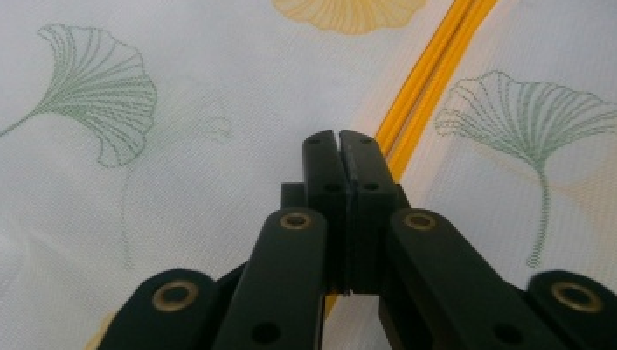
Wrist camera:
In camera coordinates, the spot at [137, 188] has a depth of 11 cm.
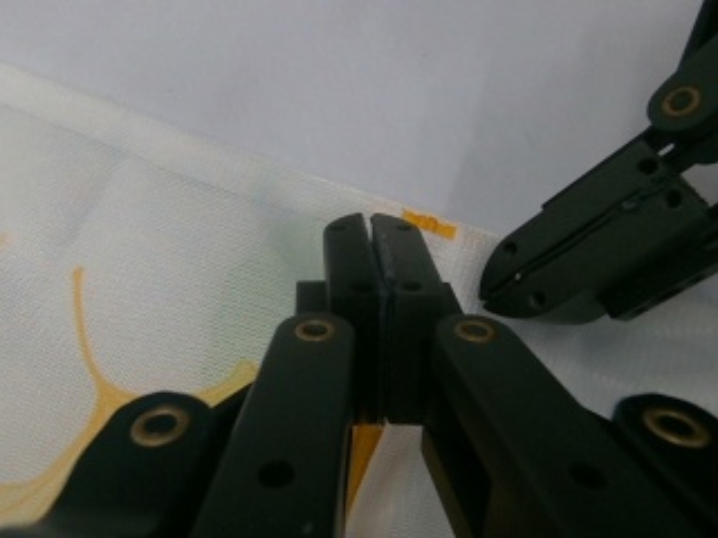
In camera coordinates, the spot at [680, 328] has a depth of 11 cm.
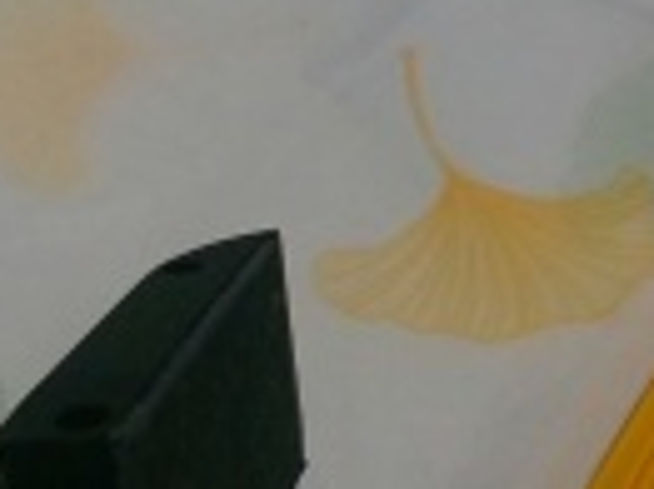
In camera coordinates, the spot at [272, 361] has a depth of 10 cm.
